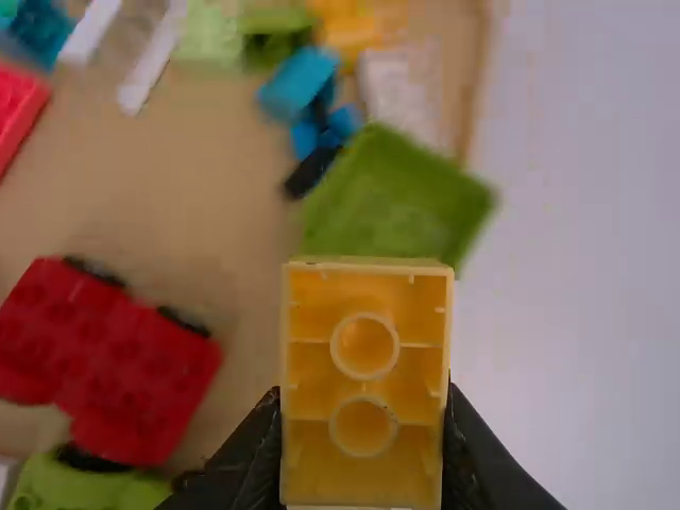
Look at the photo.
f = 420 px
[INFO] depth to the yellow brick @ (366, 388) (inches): 3.3
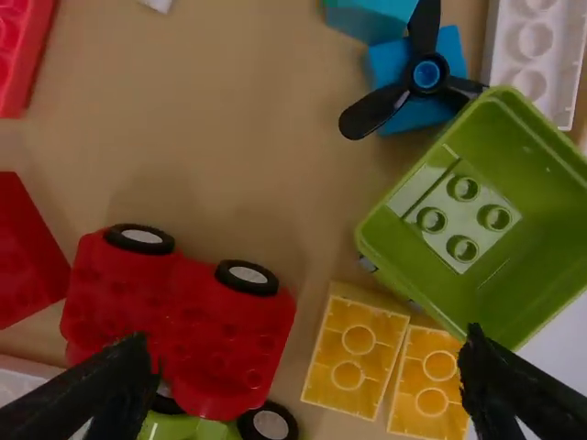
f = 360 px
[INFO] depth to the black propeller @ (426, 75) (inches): 4.9
